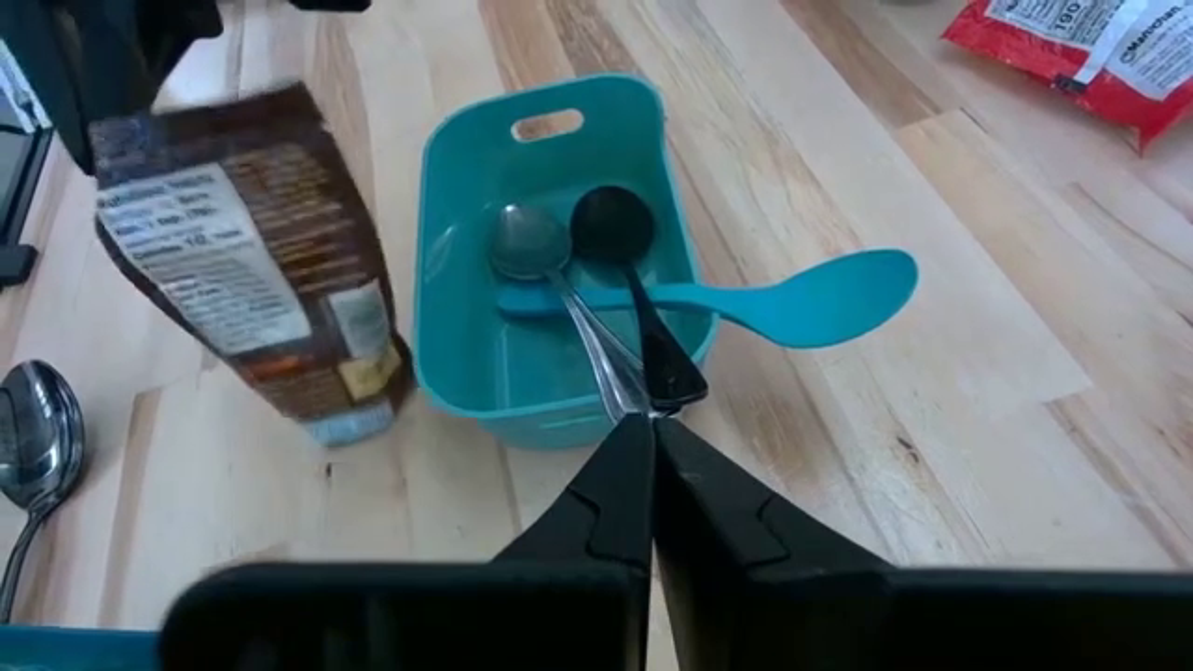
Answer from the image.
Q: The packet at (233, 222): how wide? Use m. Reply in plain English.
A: The packet at (233, 222) measures 0.071 meters across.
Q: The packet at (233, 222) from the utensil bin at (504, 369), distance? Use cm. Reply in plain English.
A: The utensil bin at (504, 369) lies at a distance from the packet at (233, 222) of about 12.1 centimeters.
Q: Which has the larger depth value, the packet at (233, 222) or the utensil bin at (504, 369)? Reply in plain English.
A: Between the packet at (233, 222) and the utensil bin at (504, 369), the more distant from the lens is the utensil bin.
